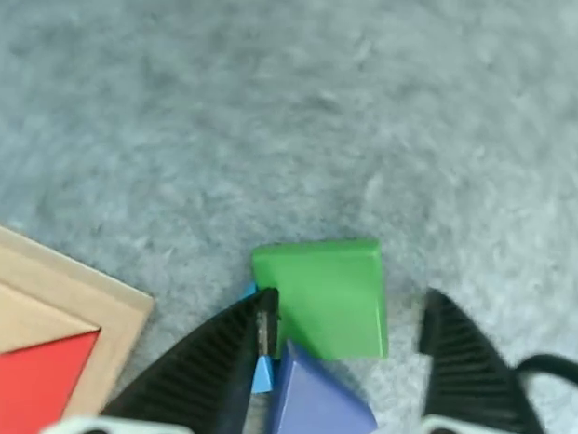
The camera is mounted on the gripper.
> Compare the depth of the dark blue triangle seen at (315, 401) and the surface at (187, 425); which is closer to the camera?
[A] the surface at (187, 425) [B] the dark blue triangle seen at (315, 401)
[A]
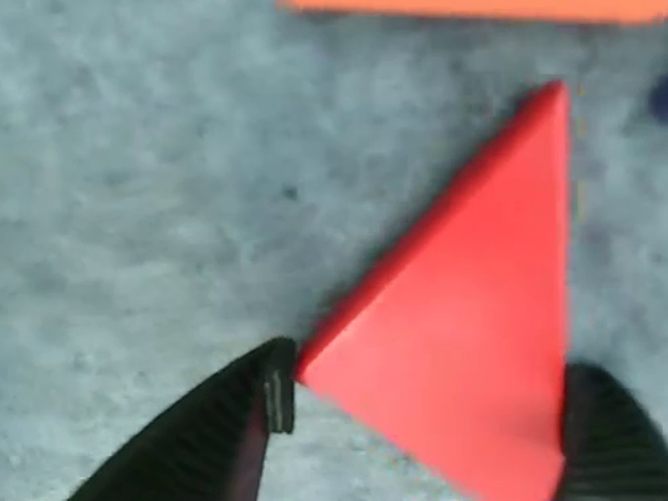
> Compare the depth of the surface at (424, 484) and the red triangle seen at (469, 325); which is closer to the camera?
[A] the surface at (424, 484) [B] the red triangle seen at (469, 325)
[B]
